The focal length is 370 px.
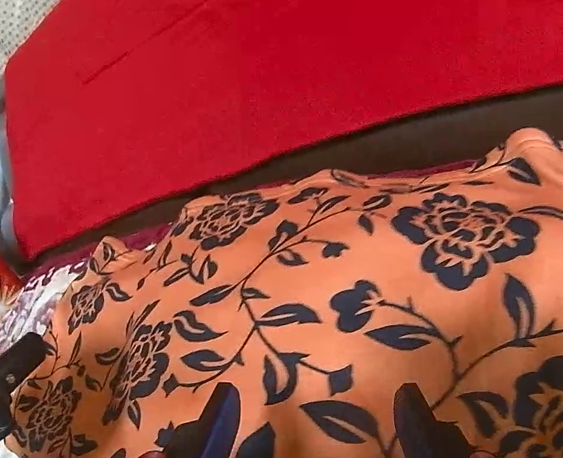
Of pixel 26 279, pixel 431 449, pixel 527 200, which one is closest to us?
pixel 431 449

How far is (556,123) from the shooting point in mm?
259

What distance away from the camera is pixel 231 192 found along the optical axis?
430 mm

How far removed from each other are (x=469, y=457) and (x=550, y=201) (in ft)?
0.566

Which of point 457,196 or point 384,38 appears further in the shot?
point 384,38

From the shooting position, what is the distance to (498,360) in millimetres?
122

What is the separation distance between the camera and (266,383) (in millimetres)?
152

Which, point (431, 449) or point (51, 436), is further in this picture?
point (51, 436)

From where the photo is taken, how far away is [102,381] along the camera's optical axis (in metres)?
0.233

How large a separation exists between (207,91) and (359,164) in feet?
0.703

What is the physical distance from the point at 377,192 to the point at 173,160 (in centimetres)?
31.4

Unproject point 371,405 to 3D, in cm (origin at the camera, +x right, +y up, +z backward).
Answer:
(3.5, -6.9, -12.8)

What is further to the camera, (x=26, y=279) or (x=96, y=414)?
(x=26, y=279)

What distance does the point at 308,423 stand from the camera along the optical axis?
0.429ft

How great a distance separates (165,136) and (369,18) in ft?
0.957

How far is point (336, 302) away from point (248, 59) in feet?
1.091

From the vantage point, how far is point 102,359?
0.824 ft

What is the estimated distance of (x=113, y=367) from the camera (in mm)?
236

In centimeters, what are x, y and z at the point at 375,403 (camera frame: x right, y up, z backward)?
(3.7, -6.8, -12.8)

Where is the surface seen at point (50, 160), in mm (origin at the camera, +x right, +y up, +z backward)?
(-438, 147, -588)

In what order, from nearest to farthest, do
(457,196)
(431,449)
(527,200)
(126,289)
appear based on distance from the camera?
(431,449)
(527,200)
(457,196)
(126,289)

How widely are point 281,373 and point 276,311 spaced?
37 millimetres

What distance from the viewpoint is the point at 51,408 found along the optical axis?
0.228 m
